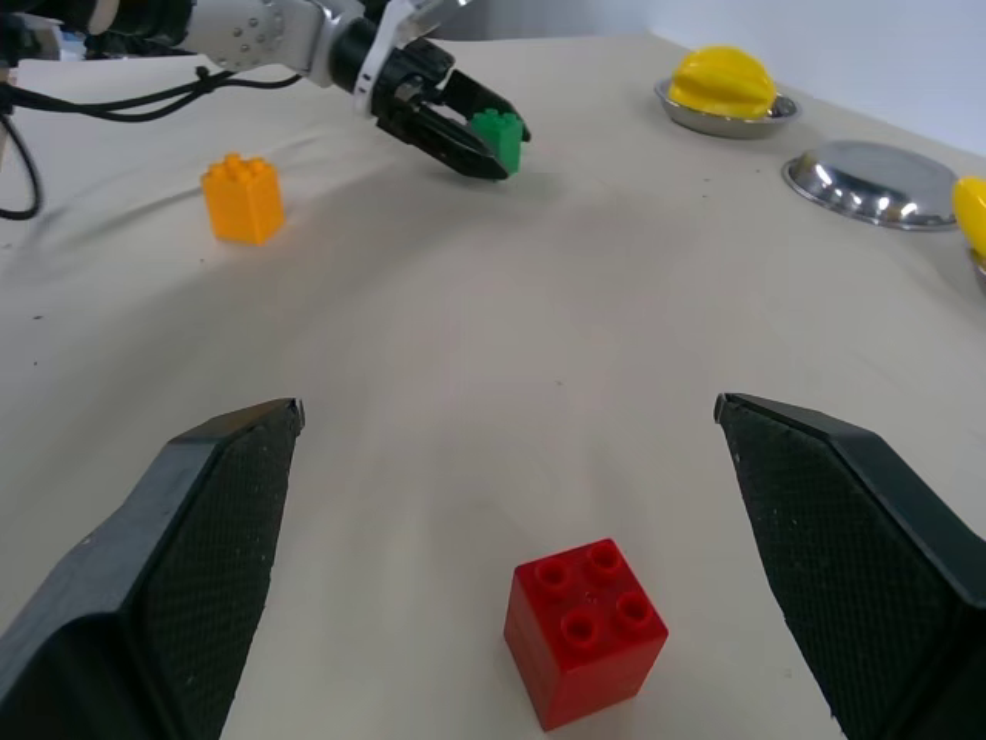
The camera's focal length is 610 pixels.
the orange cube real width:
4 centimetres
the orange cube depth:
33 centimetres
